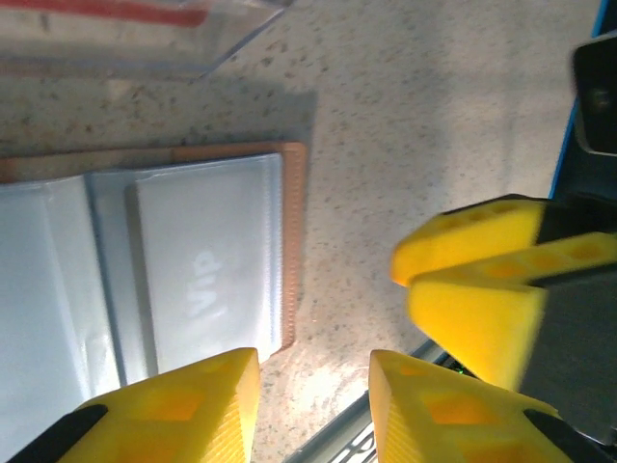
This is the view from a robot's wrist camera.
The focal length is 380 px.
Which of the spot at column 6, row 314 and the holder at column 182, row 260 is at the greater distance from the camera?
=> The holder at column 182, row 260 is further.
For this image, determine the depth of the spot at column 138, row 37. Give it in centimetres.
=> The spot at column 138, row 37 sits about 11.0 cm away.
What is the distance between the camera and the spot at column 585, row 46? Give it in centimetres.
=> About 13.5 cm from the camera.
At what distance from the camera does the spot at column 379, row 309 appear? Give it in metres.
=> It's roughly 0.264 m from the lens.
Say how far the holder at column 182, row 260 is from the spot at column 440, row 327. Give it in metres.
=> Best guess: 0.088 m.
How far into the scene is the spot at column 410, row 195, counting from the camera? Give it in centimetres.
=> Maybe 24.8 cm.
